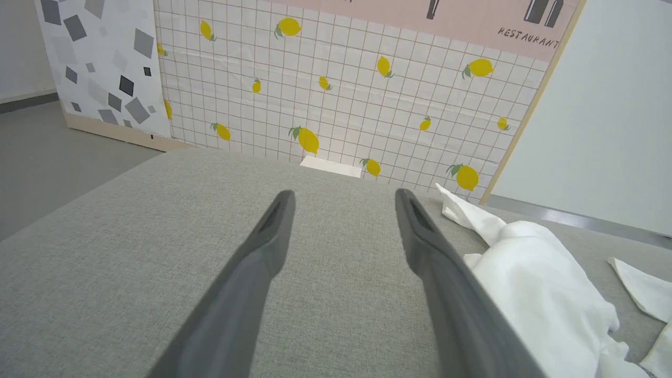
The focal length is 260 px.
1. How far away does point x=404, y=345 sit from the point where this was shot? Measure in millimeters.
From the lens, point x=404, y=345 is about 202 mm away.
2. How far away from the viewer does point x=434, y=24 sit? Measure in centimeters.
From the lens, point x=434, y=24 is about 73.3 cm away.
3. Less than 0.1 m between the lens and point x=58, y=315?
Nope.
